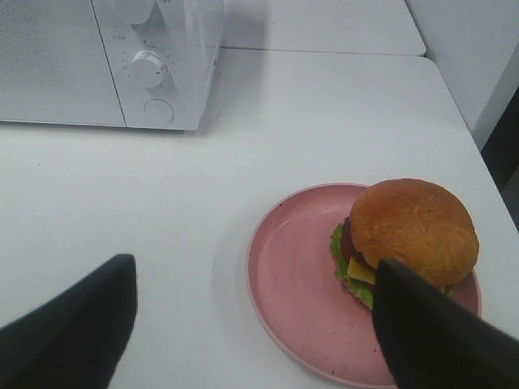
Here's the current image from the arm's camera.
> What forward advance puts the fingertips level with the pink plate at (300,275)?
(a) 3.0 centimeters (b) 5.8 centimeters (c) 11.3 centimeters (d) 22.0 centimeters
d
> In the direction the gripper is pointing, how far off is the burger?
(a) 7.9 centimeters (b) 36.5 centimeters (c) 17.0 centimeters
c
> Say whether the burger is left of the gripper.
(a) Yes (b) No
b
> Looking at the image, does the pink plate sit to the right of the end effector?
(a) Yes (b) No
a
